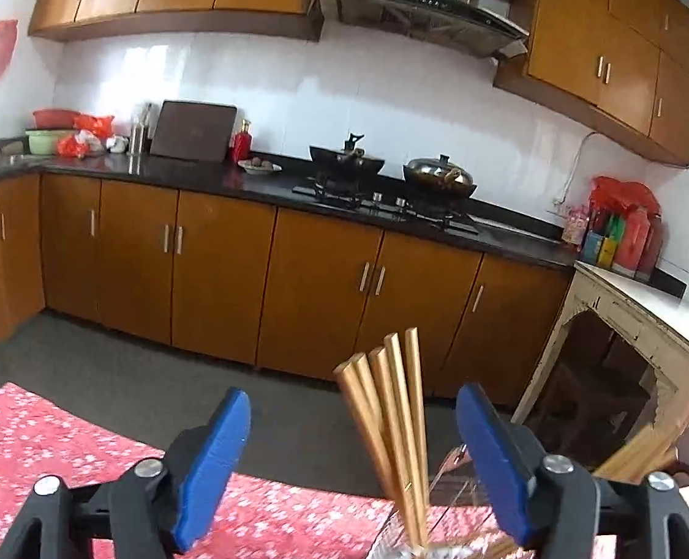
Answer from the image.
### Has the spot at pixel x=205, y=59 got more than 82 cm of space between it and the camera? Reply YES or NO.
YES

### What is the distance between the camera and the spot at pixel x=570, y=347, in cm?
Roughly 139.1 cm from the viewpoint.

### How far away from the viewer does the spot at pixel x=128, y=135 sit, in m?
Around 1.634 m.

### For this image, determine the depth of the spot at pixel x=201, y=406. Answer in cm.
Roughly 126.1 cm from the viewpoint.

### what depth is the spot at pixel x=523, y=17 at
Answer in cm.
The depth is 125.4 cm.

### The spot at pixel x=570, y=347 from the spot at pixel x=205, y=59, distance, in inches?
Around 86.5 in, point to point.

